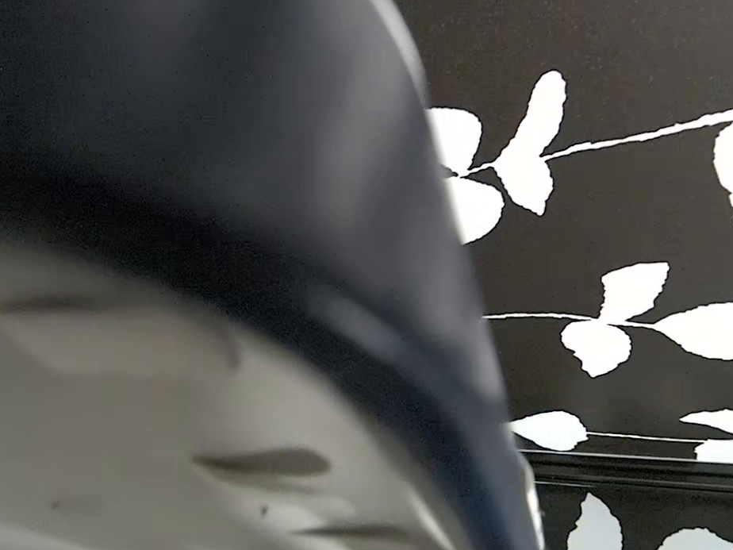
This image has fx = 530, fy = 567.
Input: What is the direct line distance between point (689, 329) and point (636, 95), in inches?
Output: around 9.8 in
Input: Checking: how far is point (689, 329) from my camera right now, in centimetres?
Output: around 51.4 cm
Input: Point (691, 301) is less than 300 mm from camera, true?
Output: no
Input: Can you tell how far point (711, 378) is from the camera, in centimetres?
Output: around 55.9 cm
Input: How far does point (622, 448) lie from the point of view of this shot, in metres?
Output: around 0.697 m
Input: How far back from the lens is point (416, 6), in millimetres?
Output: around 359 mm
